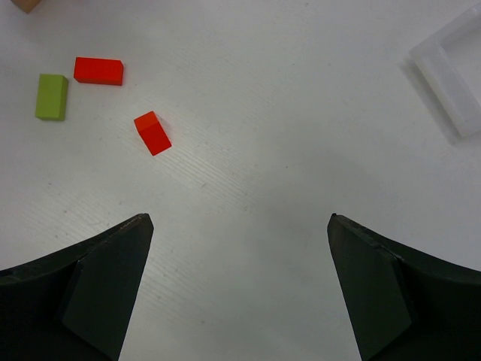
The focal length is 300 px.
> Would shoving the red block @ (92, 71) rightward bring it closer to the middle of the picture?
yes
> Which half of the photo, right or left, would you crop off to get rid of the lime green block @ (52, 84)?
left
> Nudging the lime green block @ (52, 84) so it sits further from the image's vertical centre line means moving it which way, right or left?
left
